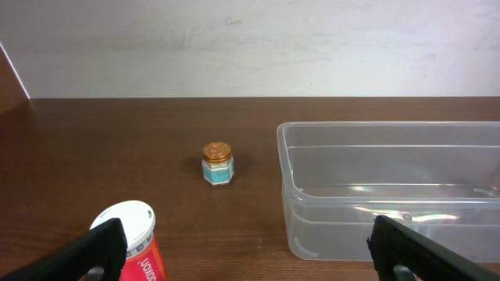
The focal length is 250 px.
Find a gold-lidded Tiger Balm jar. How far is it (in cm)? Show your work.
Location: (217, 163)
Opposite edges: (217, 142), (217, 184)
Size in pixels = 184 - 142 = 42 px
True size ≈ 5.9 cm
Distance = focal length * true size / size in pixels = 250 * 5.9 / 42 = 35.1 cm
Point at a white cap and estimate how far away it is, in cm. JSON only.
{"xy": [133, 211], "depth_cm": 16.4}
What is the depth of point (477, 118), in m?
0.524
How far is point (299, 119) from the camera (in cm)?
52.2
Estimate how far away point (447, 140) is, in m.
0.314
